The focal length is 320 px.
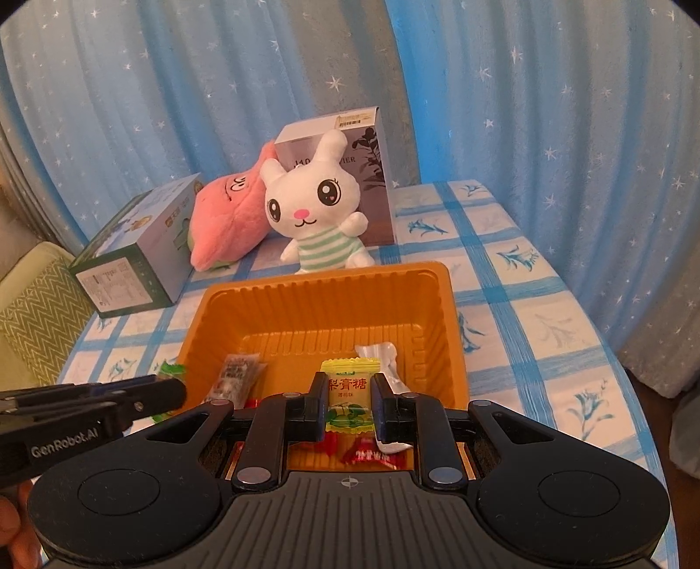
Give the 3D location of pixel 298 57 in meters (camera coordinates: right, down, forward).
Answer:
(-0.088, -0.424, 0.443)

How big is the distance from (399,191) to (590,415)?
495 mm

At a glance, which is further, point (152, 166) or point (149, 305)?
point (152, 166)

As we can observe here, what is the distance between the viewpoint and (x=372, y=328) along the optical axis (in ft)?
1.177

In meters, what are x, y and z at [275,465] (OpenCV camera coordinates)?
(-0.015, 0.033, 0.060)

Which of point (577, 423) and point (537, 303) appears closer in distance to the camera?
point (577, 423)

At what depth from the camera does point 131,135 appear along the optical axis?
621mm

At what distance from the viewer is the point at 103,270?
0.422 m

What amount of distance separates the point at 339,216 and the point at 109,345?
1.427 ft

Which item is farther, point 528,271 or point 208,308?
point 528,271

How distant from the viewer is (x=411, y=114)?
1.701ft

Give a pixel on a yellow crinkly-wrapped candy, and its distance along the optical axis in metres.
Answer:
(350, 396), 0.127 metres

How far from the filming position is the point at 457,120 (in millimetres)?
524

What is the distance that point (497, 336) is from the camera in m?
0.322

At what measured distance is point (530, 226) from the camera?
24.01 inches

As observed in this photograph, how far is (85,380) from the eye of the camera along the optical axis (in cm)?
39.2

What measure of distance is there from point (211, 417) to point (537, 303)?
364mm

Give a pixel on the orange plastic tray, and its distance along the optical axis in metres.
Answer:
(323, 288), 0.338 metres

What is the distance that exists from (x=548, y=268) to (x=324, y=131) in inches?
13.17
